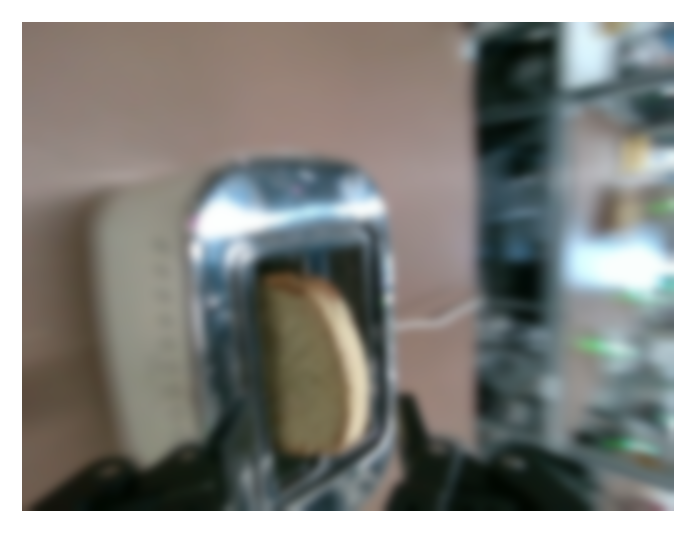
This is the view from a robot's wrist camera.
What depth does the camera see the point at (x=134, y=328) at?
Approx. 10.0 inches
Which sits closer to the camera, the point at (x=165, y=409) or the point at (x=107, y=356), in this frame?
The point at (x=165, y=409)
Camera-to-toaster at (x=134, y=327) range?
Approx. 10.0 inches
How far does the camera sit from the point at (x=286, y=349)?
Approx. 8.8 inches
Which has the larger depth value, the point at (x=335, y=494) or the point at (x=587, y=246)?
The point at (x=587, y=246)
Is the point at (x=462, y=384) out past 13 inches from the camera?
Yes
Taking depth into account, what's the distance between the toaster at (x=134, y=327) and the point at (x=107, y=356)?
Approx. 3.7 inches
